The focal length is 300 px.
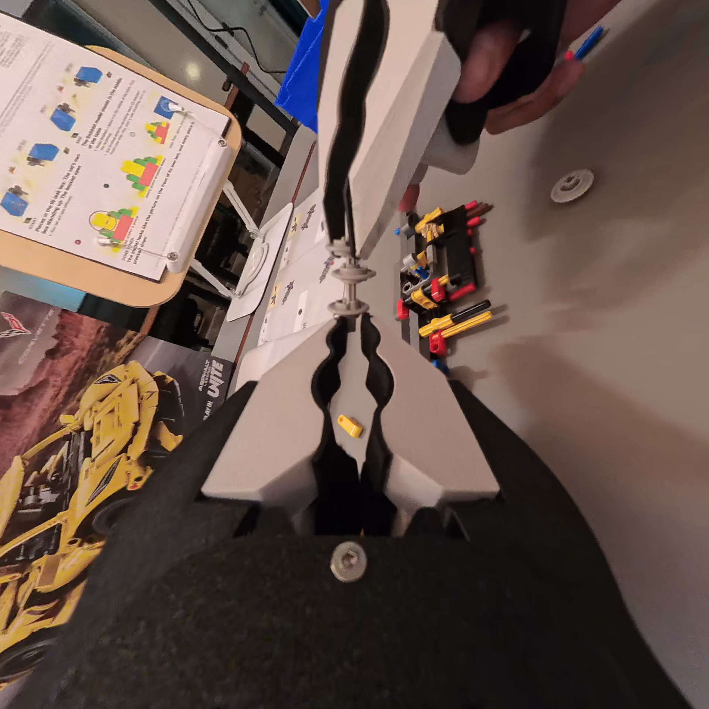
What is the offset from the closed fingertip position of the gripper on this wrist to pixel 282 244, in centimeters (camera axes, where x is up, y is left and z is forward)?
(17.7, 12.6, 36.5)

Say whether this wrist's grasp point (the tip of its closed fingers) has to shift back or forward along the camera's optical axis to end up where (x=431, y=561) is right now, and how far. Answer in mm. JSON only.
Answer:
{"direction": "back", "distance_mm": 103}

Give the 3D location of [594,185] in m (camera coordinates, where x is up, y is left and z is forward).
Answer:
(0.088, -0.125, 0.155)

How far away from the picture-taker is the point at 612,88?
0.542ft

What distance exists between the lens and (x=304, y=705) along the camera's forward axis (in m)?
0.04

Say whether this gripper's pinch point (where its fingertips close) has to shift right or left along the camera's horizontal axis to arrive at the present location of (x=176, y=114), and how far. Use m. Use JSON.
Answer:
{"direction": "left", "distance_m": 0.262}

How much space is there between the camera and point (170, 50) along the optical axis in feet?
11.23

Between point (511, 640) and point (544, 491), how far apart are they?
32 mm

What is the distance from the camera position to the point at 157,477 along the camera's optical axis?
67 mm

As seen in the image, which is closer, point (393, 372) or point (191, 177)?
point (393, 372)

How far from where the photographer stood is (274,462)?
0.230ft

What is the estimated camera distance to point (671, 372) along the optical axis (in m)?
0.11

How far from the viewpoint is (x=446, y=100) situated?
0.09 metres

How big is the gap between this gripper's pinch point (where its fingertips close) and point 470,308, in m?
0.07

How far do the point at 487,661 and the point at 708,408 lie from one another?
0.12 meters

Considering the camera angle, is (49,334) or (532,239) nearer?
(532,239)

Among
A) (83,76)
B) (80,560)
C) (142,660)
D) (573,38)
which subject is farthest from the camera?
(83,76)

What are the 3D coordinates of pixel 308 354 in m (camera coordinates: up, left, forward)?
(0.000, 0.017, 0.108)

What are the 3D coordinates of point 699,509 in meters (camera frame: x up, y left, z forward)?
(-0.049, -0.110, 0.095)

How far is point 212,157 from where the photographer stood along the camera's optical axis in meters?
0.44

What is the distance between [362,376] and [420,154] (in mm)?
165

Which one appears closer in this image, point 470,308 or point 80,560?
point 470,308

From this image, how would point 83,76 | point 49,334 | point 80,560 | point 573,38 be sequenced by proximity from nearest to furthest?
1. point 573,38
2. point 80,560
3. point 49,334
4. point 83,76

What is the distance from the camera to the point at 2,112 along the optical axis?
37.6 cm

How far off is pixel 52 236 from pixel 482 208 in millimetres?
499

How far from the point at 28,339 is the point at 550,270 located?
497 millimetres

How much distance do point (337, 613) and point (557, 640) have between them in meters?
0.03
